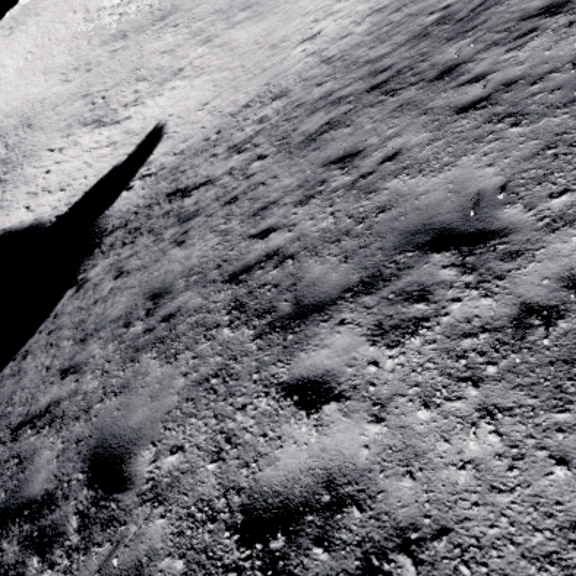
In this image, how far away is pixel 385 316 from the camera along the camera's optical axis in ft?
13.5

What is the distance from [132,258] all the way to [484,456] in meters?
11.7

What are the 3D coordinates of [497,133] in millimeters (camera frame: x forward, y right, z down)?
(5262, 2503, -1841)

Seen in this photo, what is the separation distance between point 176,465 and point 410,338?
239cm

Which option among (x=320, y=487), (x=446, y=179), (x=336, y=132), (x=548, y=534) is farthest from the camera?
(x=336, y=132)

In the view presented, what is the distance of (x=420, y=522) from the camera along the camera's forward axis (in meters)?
2.72

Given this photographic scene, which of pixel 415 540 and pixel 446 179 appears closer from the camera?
pixel 415 540

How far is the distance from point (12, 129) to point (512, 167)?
52.4 metres

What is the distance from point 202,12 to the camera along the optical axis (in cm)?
3965

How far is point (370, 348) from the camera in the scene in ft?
12.9

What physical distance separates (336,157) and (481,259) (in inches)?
193

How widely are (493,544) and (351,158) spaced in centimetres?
634

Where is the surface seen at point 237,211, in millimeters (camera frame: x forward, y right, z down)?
(9667, -1011, -1618)

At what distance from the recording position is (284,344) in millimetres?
4762

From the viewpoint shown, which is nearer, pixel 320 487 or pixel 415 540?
pixel 415 540

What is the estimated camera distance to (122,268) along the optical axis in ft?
41.9

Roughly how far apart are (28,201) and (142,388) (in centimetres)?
3082

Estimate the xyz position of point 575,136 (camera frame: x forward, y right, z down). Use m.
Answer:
(4.31, 2.84, -1.50)

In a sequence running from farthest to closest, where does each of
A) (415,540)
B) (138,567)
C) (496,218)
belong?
(496,218), (138,567), (415,540)

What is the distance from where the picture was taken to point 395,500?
9.52 feet

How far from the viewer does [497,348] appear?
318cm

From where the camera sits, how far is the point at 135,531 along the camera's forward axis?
4120 mm

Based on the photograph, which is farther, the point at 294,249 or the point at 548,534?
the point at 294,249
